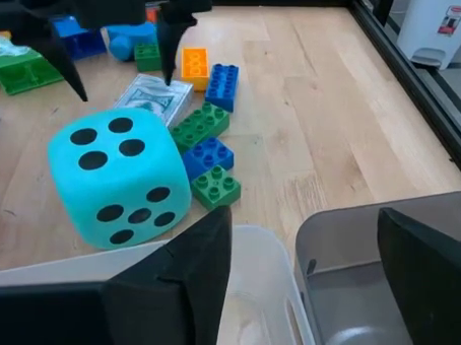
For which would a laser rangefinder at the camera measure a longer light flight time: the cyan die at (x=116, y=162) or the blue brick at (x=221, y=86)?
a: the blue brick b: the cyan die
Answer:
a
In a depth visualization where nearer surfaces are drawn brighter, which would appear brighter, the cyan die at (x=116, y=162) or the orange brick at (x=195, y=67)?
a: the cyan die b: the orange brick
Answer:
a
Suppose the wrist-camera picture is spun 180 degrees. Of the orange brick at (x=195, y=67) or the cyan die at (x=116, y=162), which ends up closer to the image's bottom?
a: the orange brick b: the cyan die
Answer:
a
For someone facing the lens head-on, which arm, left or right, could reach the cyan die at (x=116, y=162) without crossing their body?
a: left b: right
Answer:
b
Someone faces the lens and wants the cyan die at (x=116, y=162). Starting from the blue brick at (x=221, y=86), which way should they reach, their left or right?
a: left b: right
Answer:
b
